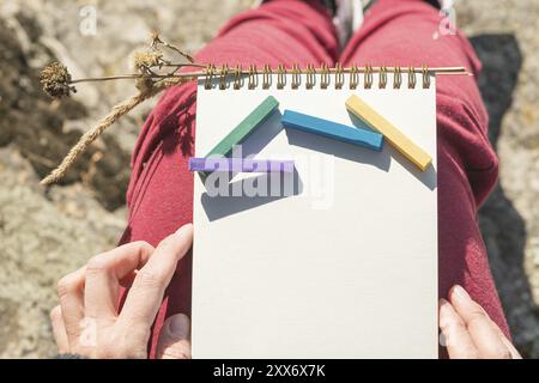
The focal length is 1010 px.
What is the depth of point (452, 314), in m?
0.619
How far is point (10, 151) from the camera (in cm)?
85.2
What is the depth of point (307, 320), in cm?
61.0
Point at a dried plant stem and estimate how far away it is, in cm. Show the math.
Pixel: (108, 123)
Opposite edges: (41, 181), (186, 77)
Apparent span = sqrt((186 - 41)^2 + (181 - 77)^2) = 178 px
Physical span: about 11.4 cm
Distance = focal length * physical span / apparent span = 1010 * 11.4 / 178 = 64.7 cm
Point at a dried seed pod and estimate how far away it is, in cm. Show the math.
Pixel: (56, 80)
Opposite edges: (47, 66), (67, 96)
Apparent span = sqrt((67 - 47)^2 + (96 - 66)^2) = 36 px
Physical span: about 2.2 cm
Distance = focal length * physical span / apparent span = 1010 * 2.2 / 36 = 61.7 cm
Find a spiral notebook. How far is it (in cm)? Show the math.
Pixel: (316, 229)
Opposite edges: (309, 356), (328, 76)
Apparent span = sqrt((328 - 309)^2 + (356 - 76)^2) = 281 px
Physical span: about 17.1 cm
Distance = focal length * physical span / apparent span = 1010 * 17.1 / 281 = 61.5 cm
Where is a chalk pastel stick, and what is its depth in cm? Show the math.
Pixel: (240, 165)
Opposite edges: (189, 164), (292, 166)
Apparent span = sqrt((292 - 189)^2 + (166 - 164)^2) = 103 px
Physical span: about 6.3 cm
Distance = focal length * physical span / apparent span = 1010 * 6.3 / 103 = 61.8 cm
